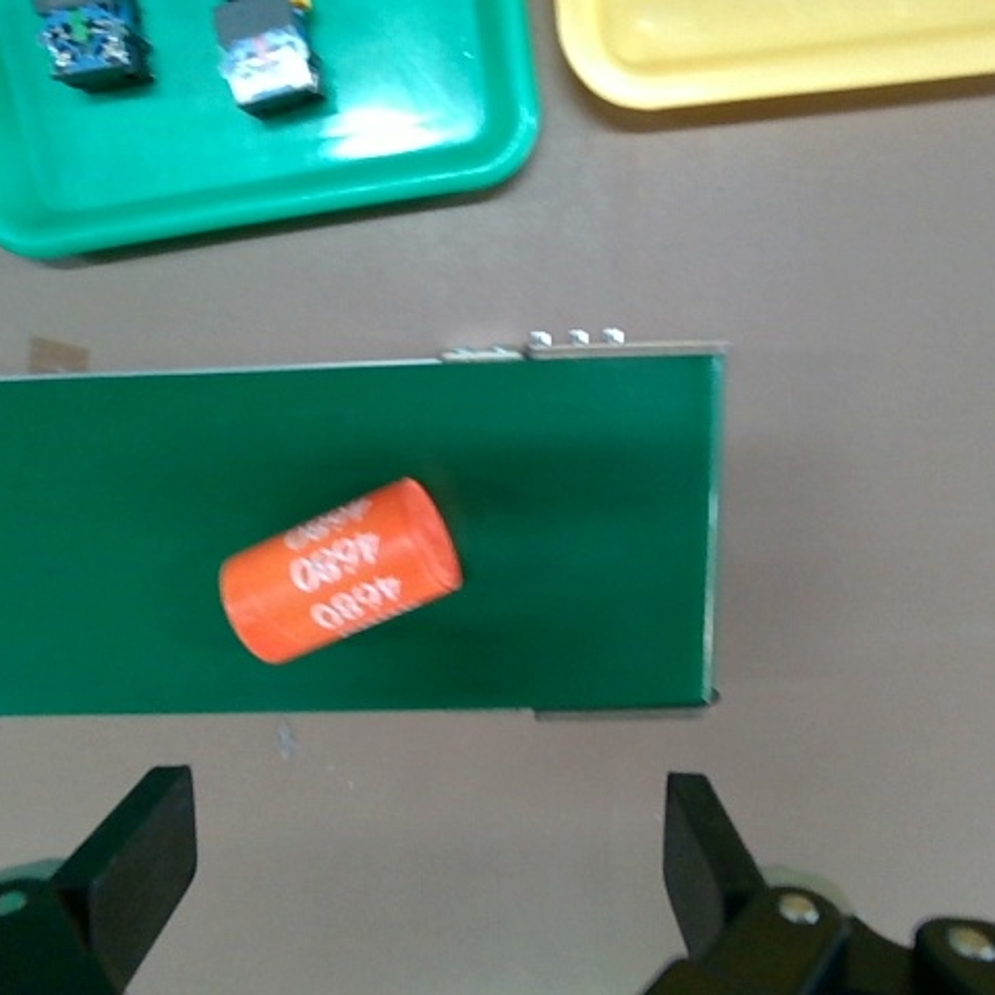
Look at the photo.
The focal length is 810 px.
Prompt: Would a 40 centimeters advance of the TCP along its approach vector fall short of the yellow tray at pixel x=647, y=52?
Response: no

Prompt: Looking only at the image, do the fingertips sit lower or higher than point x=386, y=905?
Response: higher

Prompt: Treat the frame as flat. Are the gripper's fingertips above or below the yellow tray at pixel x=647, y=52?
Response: below

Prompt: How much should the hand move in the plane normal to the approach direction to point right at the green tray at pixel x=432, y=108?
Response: 1.3 centimeters left, then 21.1 centimeters up

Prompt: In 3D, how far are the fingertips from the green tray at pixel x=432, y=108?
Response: 30.3 centimeters

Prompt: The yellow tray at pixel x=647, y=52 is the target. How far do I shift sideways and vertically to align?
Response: 8.1 centimeters right, then 23.2 centimeters up

